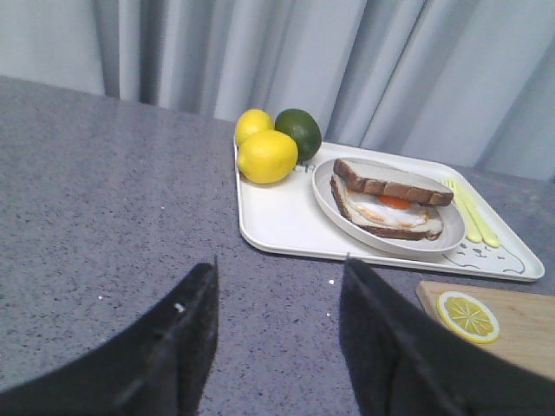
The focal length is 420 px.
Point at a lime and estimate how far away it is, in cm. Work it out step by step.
Position in the image: (298, 130)
Opposite edges: (285, 110), (315, 153)
Apparent size = √((315 − 285)² + (153 − 110)²) = 52 px
Real size ≈ 7.4 cm
Distance from the camera = focal length × real size / apparent size = 420 × 7.4 / 52 = 59.8 cm
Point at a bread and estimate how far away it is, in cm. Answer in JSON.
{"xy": [393, 182], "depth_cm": 50.1}
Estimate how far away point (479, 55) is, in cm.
69.9
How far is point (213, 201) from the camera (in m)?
0.487
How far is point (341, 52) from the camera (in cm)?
63.2
